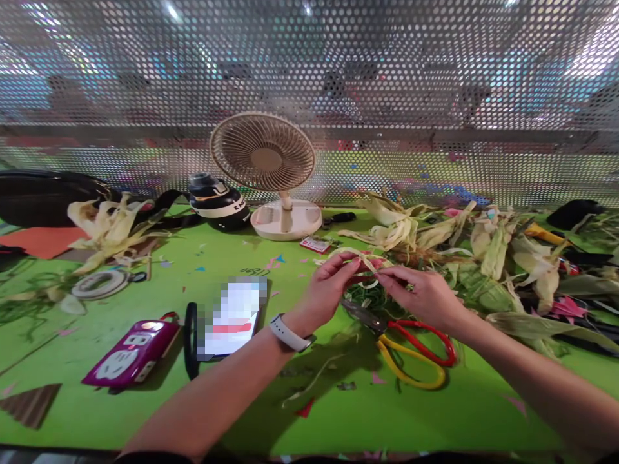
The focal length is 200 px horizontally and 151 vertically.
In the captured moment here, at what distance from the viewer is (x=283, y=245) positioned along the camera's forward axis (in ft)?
1.73

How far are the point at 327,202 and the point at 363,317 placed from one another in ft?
1.49

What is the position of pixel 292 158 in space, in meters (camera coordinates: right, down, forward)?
(-0.031, -0.203, 0.430)

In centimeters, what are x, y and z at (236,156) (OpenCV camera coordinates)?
(-13.6, -19.2, 41.8)

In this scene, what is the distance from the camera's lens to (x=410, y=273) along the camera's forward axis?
0.23 metres

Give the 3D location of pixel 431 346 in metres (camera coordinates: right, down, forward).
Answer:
(0.190, 0.235, 0.286)

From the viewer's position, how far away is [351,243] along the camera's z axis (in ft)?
1.65

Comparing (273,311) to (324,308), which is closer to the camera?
(324,308)

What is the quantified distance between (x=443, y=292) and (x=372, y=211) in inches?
13.42

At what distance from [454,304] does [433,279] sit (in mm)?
43

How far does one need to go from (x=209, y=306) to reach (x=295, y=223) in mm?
290

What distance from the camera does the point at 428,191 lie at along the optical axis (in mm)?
630

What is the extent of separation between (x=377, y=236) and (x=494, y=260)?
246mm

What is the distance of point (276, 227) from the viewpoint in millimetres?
542

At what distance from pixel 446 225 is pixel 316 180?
42.3cm

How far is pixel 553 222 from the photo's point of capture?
47.8cm

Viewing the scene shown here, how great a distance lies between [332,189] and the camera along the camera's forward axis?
654 mm

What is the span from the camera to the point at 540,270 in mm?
326

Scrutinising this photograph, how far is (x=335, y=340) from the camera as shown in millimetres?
319
